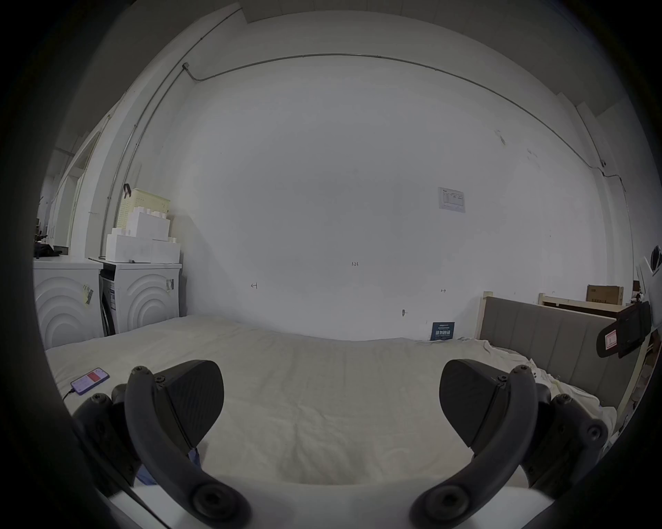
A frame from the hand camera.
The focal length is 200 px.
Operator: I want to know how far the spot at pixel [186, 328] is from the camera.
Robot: 86.1 cm.
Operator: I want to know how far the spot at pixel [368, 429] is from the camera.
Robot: 39.0 cm.
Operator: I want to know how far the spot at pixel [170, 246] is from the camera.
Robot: 108.2 cm.
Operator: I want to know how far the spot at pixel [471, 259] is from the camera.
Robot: 114.6 cm.
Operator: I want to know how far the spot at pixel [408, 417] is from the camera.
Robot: 42.3 cm.
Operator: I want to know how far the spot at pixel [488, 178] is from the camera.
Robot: 114.3 cm.
